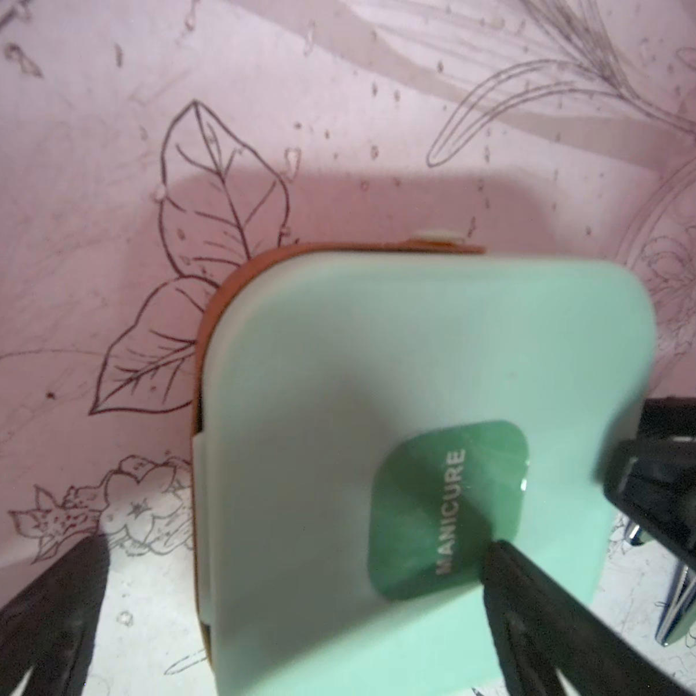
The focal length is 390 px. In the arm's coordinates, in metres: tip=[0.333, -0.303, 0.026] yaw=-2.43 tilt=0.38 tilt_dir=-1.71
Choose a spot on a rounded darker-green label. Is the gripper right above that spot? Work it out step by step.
Rounded darker-green label: at (451, 479)
Going straight down, the gripper lands at: (296, 562)
Offset right in the picture ≈ 0.031 m
Offset up in the picture ≈ 0.025 m
Picture right, in the arm's axes = (cos(yaw), sin(yaw)) = (cos(-2.43), sin(-2.43)) = (-0.757, -0.653)
Picture up, in the arm's axes = (-sin(yaw), cos(yaw)) = (0.653, -0.757)
Move = offset right × picture right + offset up × picture up = 0.031 × (-0.757, -0.653) + 0.025 × (0.653, -0.757) = (-0.007, -0.039) m
New position = tip + move = (0.333, -0.303) + (-0.007, -0.039) = (0.326, -0.342) m
Distance to move = √((-0.007)² + (-0.039)²) = 0.040 m
Lined up (within 0.02 m)? 0.040 ≥ 0.02, so no
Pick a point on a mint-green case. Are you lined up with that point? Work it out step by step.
Mint-green case: at (366, 349)
Going straight down, the gripper lands at: (296, 562)
Offset right in the picture ≈ 0.008 m
Offset up in the picture ≈ 0.054 m
Picture right, in the arm's axes = (cos(yaw), sin(yaw)) = (cos(-2.43), sin(-2.43)) = (-0.757, -0.653)
Picture up, in the arm's axes = (-sin(yaw), cos(yaw)) = (0.653, -0.757)
Move = offset right × picture right + offset up × picture up = 0.008 × (-0.757, -0.653) + 0.054 × (0.653, -0.757) = (0.029, -0.046) m
New position = tip + move = (0.333, -0.303) + (0.029, -0.046) = (0.362, -0.349) m
Distance to move = √(0.029² + (-0.046)²) = 0.054 m
Lined up (within 0.02 m)? 0.054 ≥ 0.02, so no
